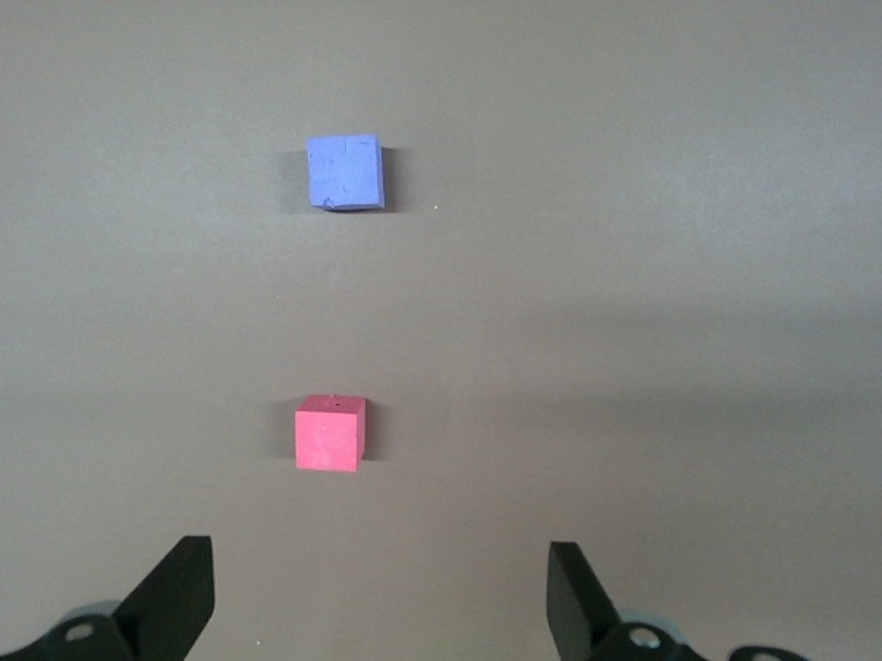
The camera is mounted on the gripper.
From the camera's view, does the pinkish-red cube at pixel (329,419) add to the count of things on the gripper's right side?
no
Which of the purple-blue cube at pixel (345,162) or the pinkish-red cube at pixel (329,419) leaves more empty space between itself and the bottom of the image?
the purple-blue cube
